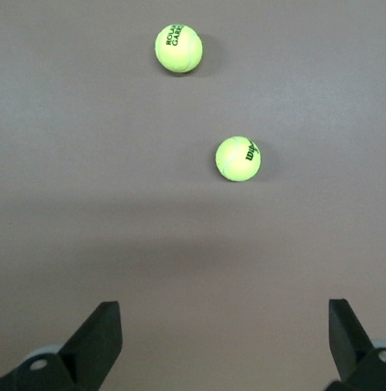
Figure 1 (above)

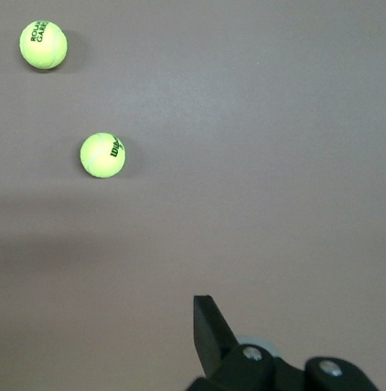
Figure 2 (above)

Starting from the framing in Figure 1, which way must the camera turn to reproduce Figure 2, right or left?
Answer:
right
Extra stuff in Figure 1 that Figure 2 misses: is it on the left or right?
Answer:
left
